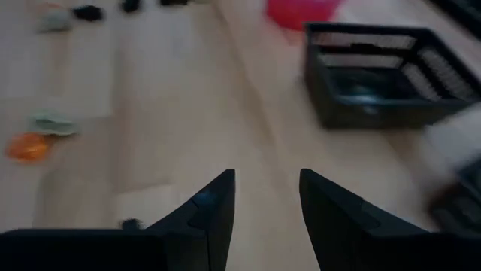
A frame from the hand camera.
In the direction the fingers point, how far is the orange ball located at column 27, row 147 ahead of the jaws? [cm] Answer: The axial distance from the jaws to the orange ball located at column 27, row 147 is 7.4 cm.
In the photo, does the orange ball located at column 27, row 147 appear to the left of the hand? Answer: yes
